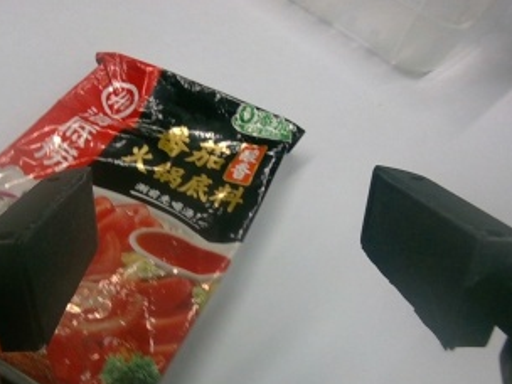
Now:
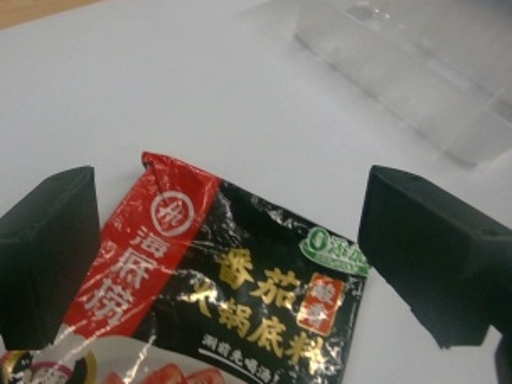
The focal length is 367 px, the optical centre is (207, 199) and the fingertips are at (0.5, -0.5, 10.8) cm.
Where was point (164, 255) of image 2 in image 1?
[108, 125]
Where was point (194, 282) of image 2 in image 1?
[134, 147]
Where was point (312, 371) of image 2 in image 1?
[230, 209]
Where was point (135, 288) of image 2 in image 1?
[80, 147]
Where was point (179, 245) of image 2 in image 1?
[125, 123]
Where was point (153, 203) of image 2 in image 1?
[104, 93]
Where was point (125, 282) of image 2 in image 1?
[70, 140]
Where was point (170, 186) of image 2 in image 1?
[120, 78]
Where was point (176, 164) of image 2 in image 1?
[125, 60]
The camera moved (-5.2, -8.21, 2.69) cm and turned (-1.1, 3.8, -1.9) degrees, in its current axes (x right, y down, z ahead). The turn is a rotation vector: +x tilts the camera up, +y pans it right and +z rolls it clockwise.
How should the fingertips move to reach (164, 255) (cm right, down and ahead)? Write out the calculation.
Match in image 1: (108, 125)
Lens distortion: small
Without the rotation = (108, 125) rotated by (1.1, -3.8, 1.9) degrees = (84, 112)
Disparity in y = 112 − 255 = -143 px
Pixels from centre = 112 − 199 = -87 px
Depth = (focal length × move down − pixels from centre × move ahead) / disparity = (367 × (-8.21) − (-87) × 2.69) / (-143) = (-3013.07 − (-234.03)) / (-143) = -2779.04 / (-143) = 19.4 cm
Right of the camera = (x − centre x) × depth / focal length = (164 − 207) × 19.4 / 367 = -2.3 cm
Down from the camera = (y − centre y) × depth / focal length = (255 − 199) × 19.4 / 367 = 3.0 cm
Offset = (right, down, depth) − fingertips = (-2.3, 3.0, 19.4) − (0.5, -0.5, 10.8) = (-2.8, 3.5, 8.6) cm
If I closed now, would that point be between the fingertips? no
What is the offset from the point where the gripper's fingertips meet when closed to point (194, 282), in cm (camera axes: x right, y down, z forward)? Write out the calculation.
Match in image 1: (134, 147)
Lens distortion: small
Without the rotation = (134, 147) rotated by (1.1, -3.8, 1.9) degrees = (110, 136)
Disparity in y = 136 − 282 = -146 px
Pixels from centre = 136 − 199 = -63 px
Depth = (focal length × move down − pixels from centre × move ahead) / disparity = (367 × (-8.21) − (-63) × 2.69) / (-146) = (-3013.07 − (-169.47)) / (-146) = -2843.6 / (-146) = 19.5 cm
Right of the camera = (x − centre x) × depth / focal length = (194 − 207) × 19.5 / 367 = -0.7 cm
Down from the camera = (y − centre y) × depth / focal length = (282 − 199) × 19.5 / 367 = 4.4 cm
Offset = (right, down, depth) − fingertips = (-0.7, 4.4, 19.5) − (0.5, -0.5, 10.8) = (-1.2, 4.9, 8.7) cm
If I closed now, would that point be between the fingertips? no
